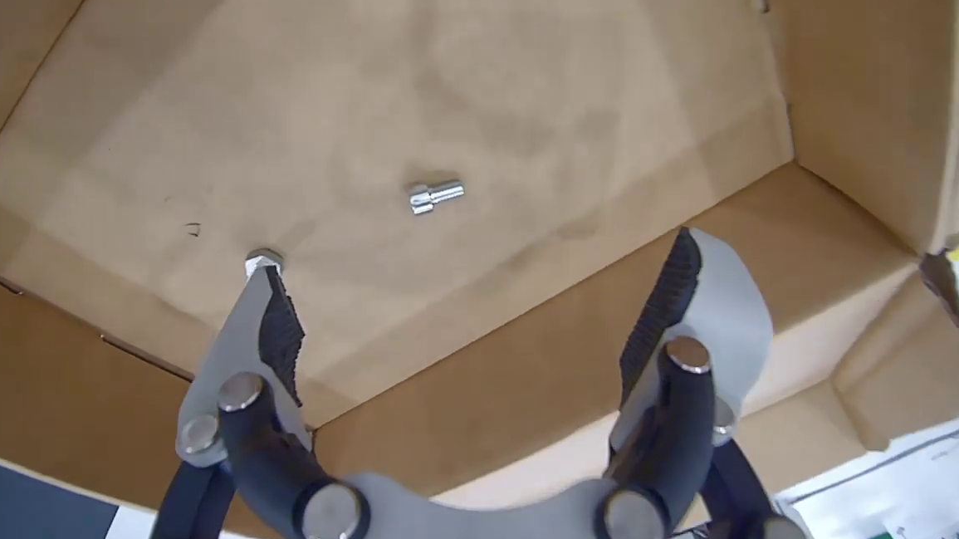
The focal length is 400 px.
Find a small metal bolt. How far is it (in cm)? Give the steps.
Pixel: (436, 196)
Endpoints: (409, 202), (464, 191)
Size in the image = √((464 - 409)² + (202 - 191)²) = 56 px
Actual size ≈ 2.2 cm
Distance = focal length · actual size / size in the image = 400 · 2.2 / 56 = 15.7 cm
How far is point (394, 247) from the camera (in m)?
0.177
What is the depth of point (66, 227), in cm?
14.9
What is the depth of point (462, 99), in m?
0.141
